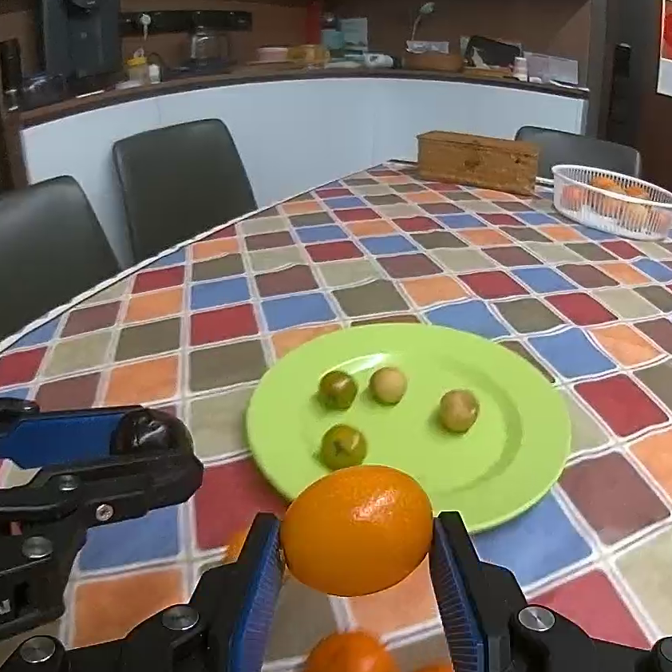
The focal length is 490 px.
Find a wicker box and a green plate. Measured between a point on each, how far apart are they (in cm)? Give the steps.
Wicker box: at (458, 157), depth ≈ 92.4 cm
Green plate: at (493, 471), depth ≈ 30.0 cm
Offset across the image ≈ 55.1 cm
Depth offset = 92.4 − 30.0 = 62.4 cm
Distance = √(offset across the image² + depth offset²) = √(55.1² + 62.4²) = 83.2 cm
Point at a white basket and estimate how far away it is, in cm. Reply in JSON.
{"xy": [599, 208], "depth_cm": 75.1}
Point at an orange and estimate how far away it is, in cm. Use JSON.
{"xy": [356, 532], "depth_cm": 11.0}
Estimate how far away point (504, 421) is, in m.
0.339
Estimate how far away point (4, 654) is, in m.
0.190
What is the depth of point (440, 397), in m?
0.363
